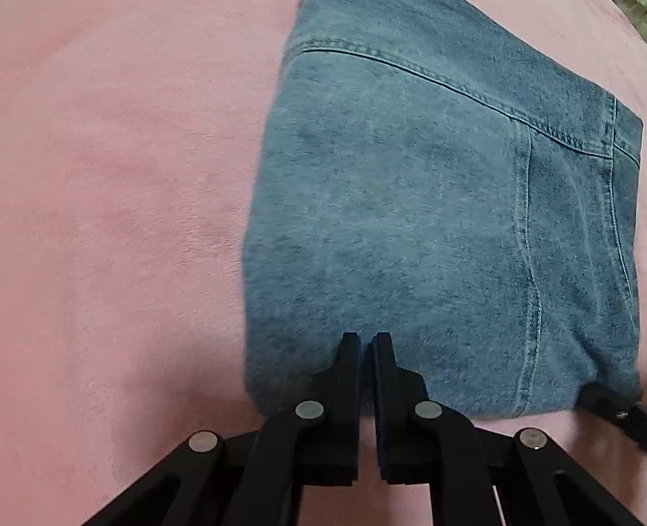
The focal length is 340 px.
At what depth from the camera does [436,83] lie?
0.600 ft

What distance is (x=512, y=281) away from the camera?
6.76 inches

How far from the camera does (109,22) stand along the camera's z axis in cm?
19.7

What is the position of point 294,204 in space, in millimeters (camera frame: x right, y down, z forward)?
(-14, -28, 160)

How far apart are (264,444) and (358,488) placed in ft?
0.333

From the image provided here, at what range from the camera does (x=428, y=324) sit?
156mm

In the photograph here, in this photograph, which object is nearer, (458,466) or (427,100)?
(458,466)

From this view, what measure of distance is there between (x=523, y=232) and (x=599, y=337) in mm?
103

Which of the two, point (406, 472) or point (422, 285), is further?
point (422, 285)

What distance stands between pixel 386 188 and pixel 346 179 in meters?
0.021

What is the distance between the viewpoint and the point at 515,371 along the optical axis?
0.534 feet

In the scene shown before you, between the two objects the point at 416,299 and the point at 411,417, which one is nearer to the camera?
the point at 411,417

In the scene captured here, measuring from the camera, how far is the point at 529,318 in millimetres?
169

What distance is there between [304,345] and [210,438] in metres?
0.079

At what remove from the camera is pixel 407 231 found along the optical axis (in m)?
0.163

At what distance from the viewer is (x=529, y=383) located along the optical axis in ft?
0.535

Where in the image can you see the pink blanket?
[83, 216]

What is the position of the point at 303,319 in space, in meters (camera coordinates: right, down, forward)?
(-0.009, 0.025, 0.151)
